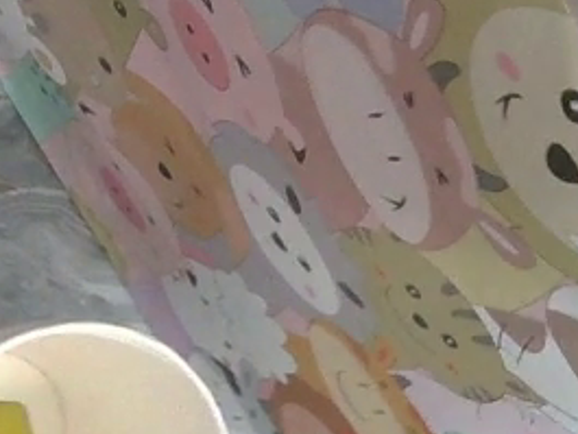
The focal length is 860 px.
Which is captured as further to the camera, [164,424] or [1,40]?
[1,40]

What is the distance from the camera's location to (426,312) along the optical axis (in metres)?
0.207

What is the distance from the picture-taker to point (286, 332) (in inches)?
10.83

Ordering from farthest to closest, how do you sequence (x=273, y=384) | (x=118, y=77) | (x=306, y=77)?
(x=273, y=384)
(x=118, y=77)
(x=306, y=77)

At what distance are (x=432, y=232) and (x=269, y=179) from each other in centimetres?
5.8

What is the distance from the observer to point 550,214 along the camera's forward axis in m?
0.154

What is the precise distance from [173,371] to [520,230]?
115 millimetres

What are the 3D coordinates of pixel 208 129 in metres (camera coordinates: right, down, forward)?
(-0.022, -0.024, 0.238)

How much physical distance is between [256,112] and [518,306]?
0.259 ft

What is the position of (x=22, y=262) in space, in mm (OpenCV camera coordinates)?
(-104, 17, 343)

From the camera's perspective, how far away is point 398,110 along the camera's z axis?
6.70 inches

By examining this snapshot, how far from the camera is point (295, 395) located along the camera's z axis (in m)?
0.301

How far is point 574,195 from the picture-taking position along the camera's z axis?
0.482 feet

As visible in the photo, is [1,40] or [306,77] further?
[1,40]

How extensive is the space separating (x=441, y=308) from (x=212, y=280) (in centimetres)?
11.4

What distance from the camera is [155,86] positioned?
246 millimetres

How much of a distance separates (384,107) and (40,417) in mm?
207

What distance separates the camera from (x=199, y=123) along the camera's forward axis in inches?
9.42

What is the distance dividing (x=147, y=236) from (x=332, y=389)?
0.304 ft

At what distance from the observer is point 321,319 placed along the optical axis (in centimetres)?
25.1

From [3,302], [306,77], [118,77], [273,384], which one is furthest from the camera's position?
[3,302]

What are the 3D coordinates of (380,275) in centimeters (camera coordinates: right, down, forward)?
(2.3, 1.4, 21.2)
